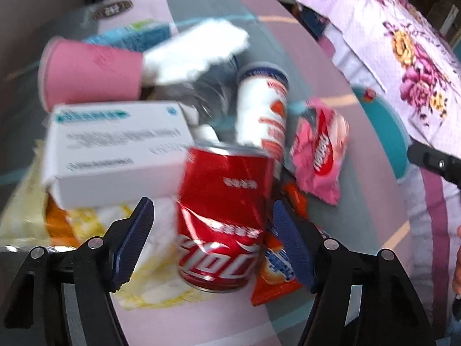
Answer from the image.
To close the gap between the orange wrapper and the pink paper cup by moving only the orange wrapper, which way should the arm slide it in the image, right or left?
(A) left
(B) right
Answer: A
If the wrist camera were aimed at the pink paper cup, which way should it pan to aim at the orange wrapper, right or left?
(A) right
(B) left
Answer: A
